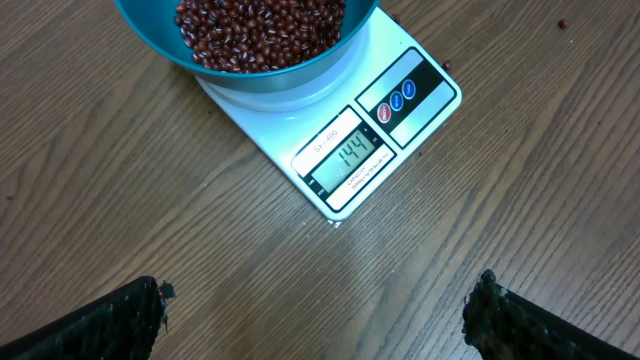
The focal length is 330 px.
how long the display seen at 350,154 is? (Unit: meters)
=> 0.051
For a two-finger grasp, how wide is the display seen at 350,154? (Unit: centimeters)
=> 2.1
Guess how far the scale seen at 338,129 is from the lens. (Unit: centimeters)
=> 25.5
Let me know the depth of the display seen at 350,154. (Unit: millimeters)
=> 254
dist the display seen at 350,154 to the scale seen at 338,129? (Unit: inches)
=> 0.9
